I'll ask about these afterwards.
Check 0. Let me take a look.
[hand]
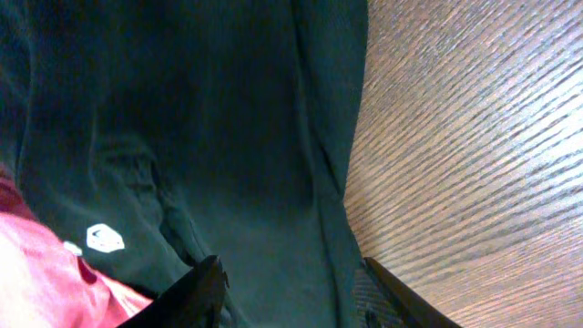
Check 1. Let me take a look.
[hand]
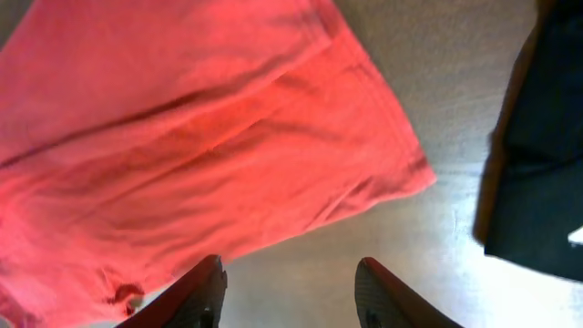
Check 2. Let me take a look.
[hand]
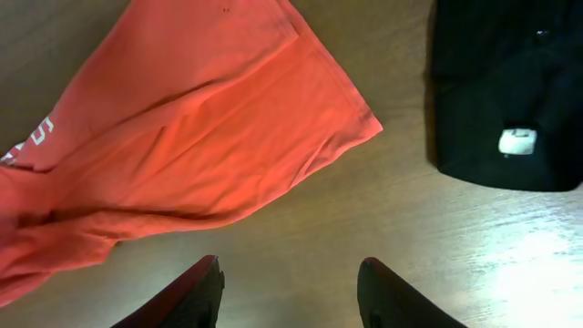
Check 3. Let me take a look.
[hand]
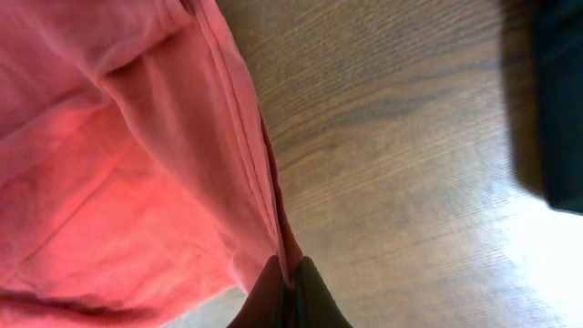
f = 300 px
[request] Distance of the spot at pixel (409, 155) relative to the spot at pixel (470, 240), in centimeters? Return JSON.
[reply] {"result_cm": 6.0}
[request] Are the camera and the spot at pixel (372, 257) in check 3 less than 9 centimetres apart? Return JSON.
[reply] {"result": false}
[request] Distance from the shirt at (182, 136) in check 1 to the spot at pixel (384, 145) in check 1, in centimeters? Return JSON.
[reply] {"result_cm": 19.2}
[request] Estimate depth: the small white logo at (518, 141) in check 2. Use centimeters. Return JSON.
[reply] {"result_cm": 30.7}
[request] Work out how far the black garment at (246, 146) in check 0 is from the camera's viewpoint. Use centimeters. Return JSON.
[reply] {"result_cm": 13.1}
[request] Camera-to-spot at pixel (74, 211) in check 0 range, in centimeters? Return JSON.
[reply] {"result_cm": 17.1}
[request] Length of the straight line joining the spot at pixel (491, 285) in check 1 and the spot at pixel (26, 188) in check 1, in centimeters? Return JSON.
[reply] {"result_cm": 54.1}
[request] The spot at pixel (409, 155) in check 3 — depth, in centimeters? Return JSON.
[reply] {"result_cm": 16.4}
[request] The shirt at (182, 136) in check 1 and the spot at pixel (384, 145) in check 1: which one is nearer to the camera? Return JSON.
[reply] {"result": "spot at pixel (384, 145) in check 1"}
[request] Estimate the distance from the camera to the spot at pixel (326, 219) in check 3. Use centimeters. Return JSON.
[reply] {"result_cm": 18.6}
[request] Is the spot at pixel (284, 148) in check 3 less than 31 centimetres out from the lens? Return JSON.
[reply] {"result": true}
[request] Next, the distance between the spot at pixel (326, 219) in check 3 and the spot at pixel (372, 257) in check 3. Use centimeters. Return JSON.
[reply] {"result_cm": 3.7}
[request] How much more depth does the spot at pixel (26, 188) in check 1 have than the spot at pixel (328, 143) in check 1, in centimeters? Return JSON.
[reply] {"result_cm": 10.4}
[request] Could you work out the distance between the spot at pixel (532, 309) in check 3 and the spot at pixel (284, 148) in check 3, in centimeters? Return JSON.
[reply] {"result_cm": 17.0}
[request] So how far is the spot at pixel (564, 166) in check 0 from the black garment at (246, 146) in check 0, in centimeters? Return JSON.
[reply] {"result_cm": 12.3}
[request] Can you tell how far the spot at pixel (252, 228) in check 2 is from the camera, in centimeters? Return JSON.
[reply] {"result_cm": 40.1}
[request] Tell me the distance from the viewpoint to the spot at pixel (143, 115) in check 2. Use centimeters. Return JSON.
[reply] {"result_cm": 41.7}
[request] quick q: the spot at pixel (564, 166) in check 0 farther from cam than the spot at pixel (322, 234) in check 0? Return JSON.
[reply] {"result": false}
